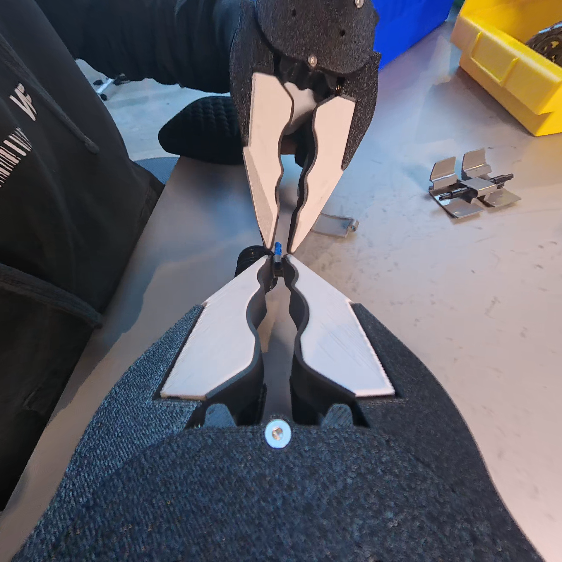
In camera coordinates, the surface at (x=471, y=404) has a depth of 136 millimeters.
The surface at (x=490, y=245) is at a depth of 185 millimeters.
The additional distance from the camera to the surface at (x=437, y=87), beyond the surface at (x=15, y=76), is 154 millimeters.
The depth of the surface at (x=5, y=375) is 148 millimeters.
